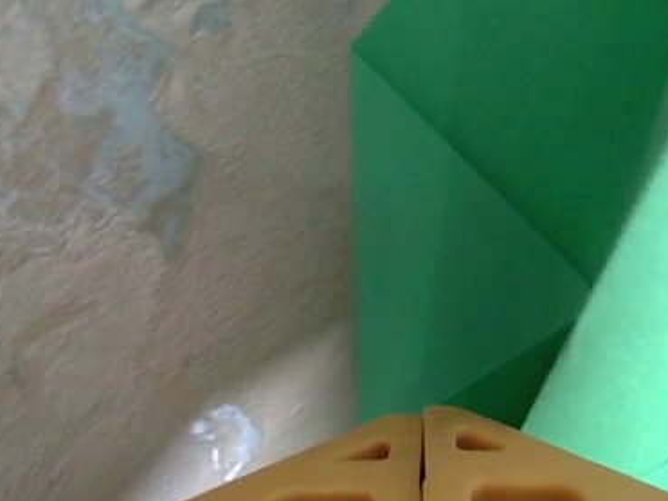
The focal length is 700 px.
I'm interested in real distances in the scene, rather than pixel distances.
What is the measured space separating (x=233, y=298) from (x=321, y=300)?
18 mm

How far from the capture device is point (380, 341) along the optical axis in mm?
113

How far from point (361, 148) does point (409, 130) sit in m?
0.01

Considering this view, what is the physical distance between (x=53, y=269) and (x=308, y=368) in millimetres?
47

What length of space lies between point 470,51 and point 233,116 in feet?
0.10

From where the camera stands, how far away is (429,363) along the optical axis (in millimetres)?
105

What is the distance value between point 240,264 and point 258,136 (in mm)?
17

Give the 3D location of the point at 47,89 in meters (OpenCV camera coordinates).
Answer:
(-0.027, -0.016, 0.070)

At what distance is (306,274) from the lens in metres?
0.11

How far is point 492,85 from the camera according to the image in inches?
3.31

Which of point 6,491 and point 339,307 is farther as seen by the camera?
point 339,307

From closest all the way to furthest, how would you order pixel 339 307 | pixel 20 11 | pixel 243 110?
pixel 20 11, pixel 243 110, pixel 339 307

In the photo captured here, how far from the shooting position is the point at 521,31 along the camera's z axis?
7.9 centimetres

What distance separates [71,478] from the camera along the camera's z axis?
86 mm

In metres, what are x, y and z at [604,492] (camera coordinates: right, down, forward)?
(0.026, 0.024, 0.068)

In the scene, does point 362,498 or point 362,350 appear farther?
point 362,350

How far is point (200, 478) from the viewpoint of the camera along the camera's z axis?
0.334 ft

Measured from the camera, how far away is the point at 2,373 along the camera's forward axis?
0.250 feet

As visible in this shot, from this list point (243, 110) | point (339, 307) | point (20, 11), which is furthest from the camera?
point (339, 307)

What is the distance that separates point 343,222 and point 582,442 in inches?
1.81

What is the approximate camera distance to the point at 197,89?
0.268 feet

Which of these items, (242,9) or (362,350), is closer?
(242,9)

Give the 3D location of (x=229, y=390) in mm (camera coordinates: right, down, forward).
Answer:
(-14, 19, 101)
